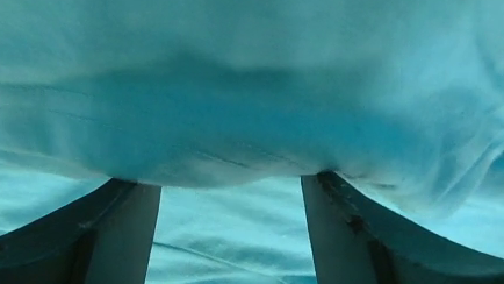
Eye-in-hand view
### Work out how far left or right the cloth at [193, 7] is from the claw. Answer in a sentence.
Measured sideways from the fingers, the position of the cloth at [193, 7] is 0.8 cm to the left.

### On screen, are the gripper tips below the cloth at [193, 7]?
Yes.

